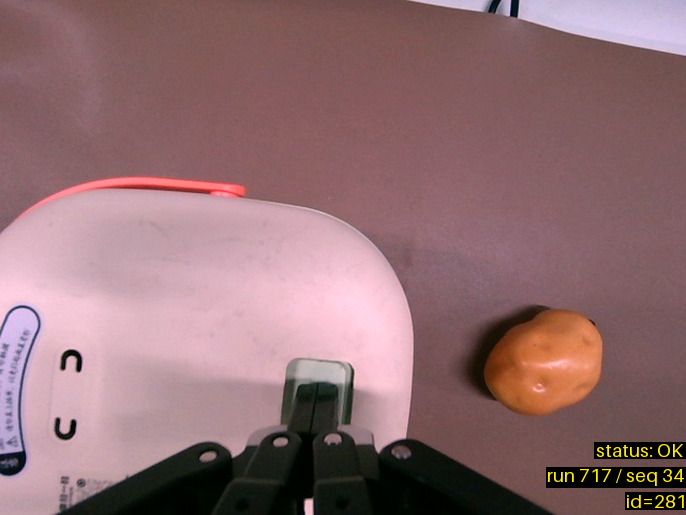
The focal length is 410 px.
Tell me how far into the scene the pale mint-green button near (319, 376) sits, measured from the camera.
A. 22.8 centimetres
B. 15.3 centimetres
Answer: B
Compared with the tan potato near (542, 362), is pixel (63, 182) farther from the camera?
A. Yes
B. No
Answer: A
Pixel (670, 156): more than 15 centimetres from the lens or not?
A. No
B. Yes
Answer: B
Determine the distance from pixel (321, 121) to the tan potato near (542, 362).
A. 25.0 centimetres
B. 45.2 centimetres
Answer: A
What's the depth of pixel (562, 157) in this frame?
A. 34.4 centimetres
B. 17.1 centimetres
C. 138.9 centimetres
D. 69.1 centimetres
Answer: A
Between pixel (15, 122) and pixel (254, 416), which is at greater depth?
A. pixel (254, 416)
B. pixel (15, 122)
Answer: B
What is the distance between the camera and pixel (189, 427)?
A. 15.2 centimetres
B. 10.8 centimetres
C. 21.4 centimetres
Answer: A
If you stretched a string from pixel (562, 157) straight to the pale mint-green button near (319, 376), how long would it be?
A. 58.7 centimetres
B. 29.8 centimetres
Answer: B
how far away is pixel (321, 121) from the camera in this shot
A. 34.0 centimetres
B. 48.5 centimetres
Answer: A
